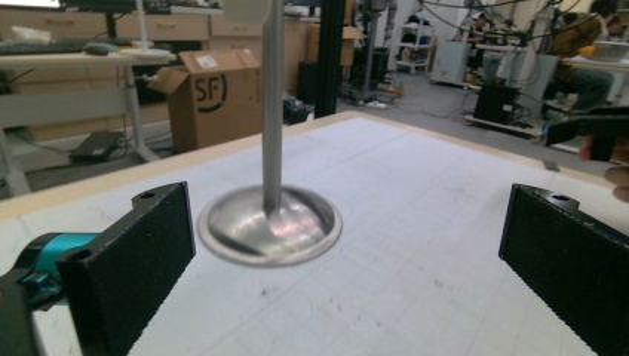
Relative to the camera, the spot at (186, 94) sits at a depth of 1.759 metres.
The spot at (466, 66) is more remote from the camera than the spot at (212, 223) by 4.757 metres.
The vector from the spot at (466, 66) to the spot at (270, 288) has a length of 5.714 metres.
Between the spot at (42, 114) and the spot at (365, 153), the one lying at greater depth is the spot at (42, 114).
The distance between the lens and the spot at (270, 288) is 0.255 metres.
